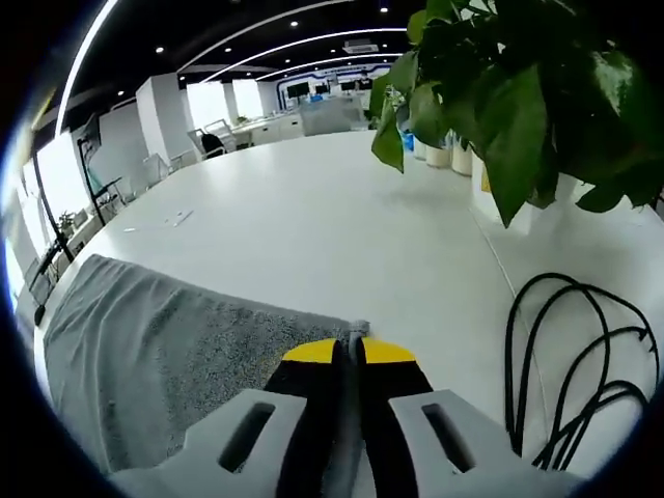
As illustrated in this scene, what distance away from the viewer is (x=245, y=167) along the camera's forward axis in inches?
20.16

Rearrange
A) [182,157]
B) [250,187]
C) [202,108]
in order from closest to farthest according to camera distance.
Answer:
[250,187]
[182,157]
[202,108]

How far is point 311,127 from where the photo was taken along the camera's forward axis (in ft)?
6.387

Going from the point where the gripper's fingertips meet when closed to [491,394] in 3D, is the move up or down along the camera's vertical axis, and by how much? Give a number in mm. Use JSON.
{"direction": "down", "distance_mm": 30}

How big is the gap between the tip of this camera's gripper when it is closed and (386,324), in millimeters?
17

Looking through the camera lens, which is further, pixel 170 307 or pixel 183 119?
pixel 183 119

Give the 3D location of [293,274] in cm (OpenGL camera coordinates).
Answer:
(-4.2, -2.7, -17.8)

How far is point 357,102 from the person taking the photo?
1.945 metres

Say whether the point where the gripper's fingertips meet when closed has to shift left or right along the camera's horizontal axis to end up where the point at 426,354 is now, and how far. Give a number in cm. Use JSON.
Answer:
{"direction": "right", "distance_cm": 3.8}

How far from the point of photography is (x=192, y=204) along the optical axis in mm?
362

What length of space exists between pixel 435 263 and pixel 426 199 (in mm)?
113

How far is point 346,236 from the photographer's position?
0.213 metres

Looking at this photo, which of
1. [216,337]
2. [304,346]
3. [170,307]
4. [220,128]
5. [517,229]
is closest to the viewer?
[304,346]

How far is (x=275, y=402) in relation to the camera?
55 mm

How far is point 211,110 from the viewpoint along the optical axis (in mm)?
4288

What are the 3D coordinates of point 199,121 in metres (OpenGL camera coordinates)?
(-3.588, 3.008, -3.989)

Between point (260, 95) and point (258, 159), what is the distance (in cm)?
630.0

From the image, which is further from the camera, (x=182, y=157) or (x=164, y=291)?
(x=182, y=157)

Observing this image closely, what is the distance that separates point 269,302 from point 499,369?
6.54 inches

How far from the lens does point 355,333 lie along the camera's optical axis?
127 millimetres

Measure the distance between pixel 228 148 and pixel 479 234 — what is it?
2.752 metres

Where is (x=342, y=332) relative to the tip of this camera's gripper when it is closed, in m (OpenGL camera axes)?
(-0.012, -0.001, -0.002)

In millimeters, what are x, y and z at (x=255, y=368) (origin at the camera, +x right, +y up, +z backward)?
(-55, -78, -112)

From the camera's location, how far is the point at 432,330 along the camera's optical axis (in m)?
0.123

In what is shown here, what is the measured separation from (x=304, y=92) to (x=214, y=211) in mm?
5643

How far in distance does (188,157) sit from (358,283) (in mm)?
4394

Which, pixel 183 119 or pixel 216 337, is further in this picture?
pixel 183 119
